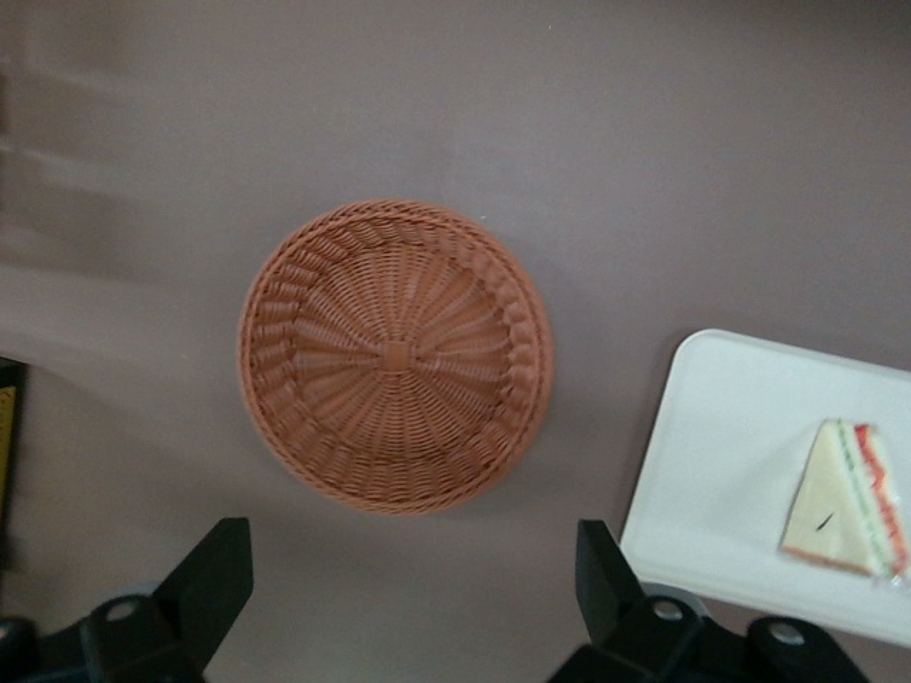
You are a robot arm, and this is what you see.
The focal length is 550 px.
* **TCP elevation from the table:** 39.7 centimeters
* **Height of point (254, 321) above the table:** 5.4 centimeters
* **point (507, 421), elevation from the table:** 3.4 centimeters
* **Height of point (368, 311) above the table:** 1.5 centimeters
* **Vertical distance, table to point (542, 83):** 0.0 centimeters
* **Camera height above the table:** 55.1 centimeters
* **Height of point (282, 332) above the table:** 2.5 centimeters
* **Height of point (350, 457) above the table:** 2.2 centimeters
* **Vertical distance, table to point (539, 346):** 5.7 centimeters
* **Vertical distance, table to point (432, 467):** 2.6 centimeters
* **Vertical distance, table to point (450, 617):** 0.0 centimeters
